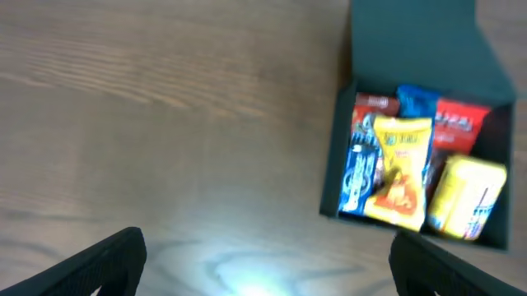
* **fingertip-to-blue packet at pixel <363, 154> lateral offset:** 11.4 centimetres to the right
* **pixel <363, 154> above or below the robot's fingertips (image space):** above
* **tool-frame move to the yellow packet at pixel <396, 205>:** 14.5 centimetres to the right, 11.4 centimetres down, 16.6 centimetres forward
